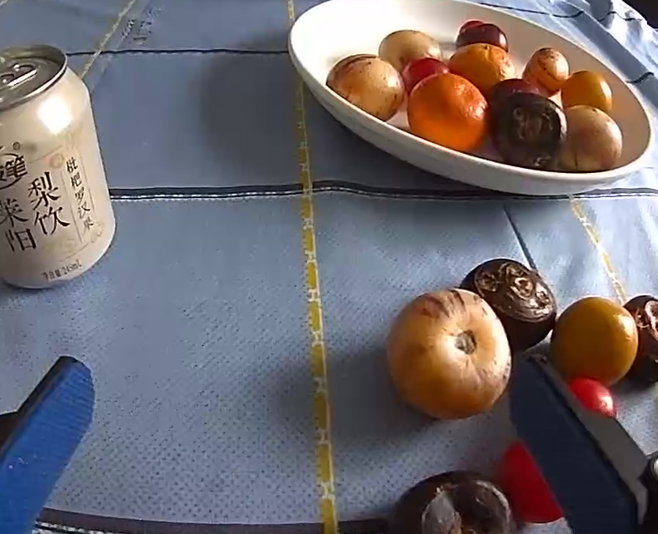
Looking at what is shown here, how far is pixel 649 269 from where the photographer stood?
0.246 m

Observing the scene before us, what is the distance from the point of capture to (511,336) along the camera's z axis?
0.194 meters

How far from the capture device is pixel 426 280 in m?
0.226

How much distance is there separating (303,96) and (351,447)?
0.751 feet

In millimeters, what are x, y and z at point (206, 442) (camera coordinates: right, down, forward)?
(-41, 62, 167)

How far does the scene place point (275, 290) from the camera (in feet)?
0.704

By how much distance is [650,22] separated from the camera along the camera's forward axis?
1.225 m

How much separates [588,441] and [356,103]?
22.2cm

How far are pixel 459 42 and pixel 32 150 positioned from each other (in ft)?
1.000

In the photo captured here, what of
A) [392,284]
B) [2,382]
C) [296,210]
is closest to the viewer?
[2,382]

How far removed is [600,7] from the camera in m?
0.547

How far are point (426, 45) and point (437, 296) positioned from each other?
21.4cm

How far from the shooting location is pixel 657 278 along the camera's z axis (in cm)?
24.3

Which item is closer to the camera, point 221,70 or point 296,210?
point 296,210

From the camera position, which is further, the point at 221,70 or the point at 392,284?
the point at 221,70

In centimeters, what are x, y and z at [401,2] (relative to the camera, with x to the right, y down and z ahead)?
(6.4, -22.2, 38.9)

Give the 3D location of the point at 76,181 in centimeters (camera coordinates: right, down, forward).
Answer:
(-9.5, -3.1, 17.5)

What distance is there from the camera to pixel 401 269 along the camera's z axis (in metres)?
0.229

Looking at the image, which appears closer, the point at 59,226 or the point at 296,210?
the point at 59,226

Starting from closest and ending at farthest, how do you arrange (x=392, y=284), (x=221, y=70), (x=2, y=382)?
(x=2, y=382) < (x=392, y=284) < (x=221, y=70)

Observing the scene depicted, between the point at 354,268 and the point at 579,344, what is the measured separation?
0.336 feet

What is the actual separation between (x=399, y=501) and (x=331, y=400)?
4.9cm

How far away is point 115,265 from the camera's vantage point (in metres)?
0.214
